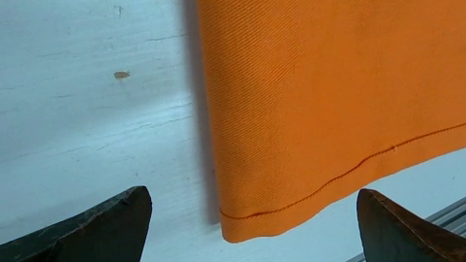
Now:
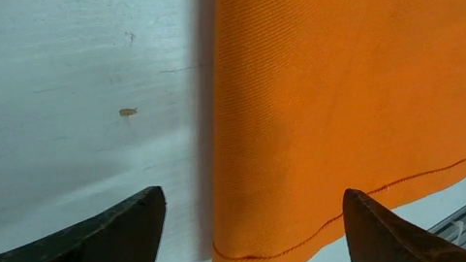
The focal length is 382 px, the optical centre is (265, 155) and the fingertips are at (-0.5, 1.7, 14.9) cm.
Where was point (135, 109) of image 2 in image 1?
[127, 72]
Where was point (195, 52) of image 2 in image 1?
[179, 23]
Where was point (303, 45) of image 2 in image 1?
[275, 19]
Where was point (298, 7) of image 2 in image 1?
out of view
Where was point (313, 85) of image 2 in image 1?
[291, 54]
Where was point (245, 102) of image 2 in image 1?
[229, 74]
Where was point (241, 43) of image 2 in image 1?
[219, 24]
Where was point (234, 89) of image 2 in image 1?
[219, 64]
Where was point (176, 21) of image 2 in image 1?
out of view
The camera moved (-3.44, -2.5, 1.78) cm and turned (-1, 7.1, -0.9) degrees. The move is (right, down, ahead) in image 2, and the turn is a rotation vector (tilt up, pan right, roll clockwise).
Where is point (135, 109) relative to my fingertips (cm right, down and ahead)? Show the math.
In image 1: (127, 72)
Lens distortion: small
With the camera's turn undone = (127, 72) rotated by (1, -7.1, 0.9) degrees = (71, 58)
Shift in x = 71 - 135 = -64 px
Pixels from centre = 71 - 265 = -194 px
Depth = (focal length * move right - pixels from centre * move ahead) / shift = (382 * (-3.44) - (-194) * 1.78) / (-64) = (-1314.08 - (-345.32)) / (-64) = -968.76 / (-64) = 15.1 cm
Right of the camera = (x - centre x) * depth / focal length = (135 - 265) * 15.1 / 382 = -5.1 cm
Down from the camera = (y - centre y) * depth / focal length = (109 - 155) * 15.1 / 382 = -1.8 cm
From the fingertips = (right, down, depth) - fingertips = (-5.1, -1.8, 15.1) - (-0.5, 1.7, 14.9) = (-4.6, -3.5, 0.2) cm
Would closing now pinch that exact spot? no
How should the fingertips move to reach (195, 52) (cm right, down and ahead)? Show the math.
In image 1: (179, 23)
Lens distortion: small
With the camera's turn undone = (179, 23) rotated by (1, -7.1, 0.9) degrees = (129, 9)
Shift in x = 129 - 195 = -66 px
Pixels from centre = 129 - 265 = -136 px
Depth = (focal length * move right - pixels from centre * move ahead) / shift = (382 * (-3.44) - (-136) * 1.78) / (-66) = (-1314.08 - (-242.08)) / (-66) = -1072 / (-66) = 16.2 cm
Right of the camera = (x - centre x) * depth / focal length = (195 - 265) * 16.2 / 382 = -3.0 cm
Down from the camera = (y - centre y) * depth / focal length = (52 - 155) * 16.2 / 382 = -4.4 cm
From the fingertips = (right, down, depth) - fingertips = (-3.0, -4.4, 16.2) - (-0.5, 1.7, 14.9) = (-2.5, -6.1, 1.3) cm
Would closing now pinch that exact spot? no
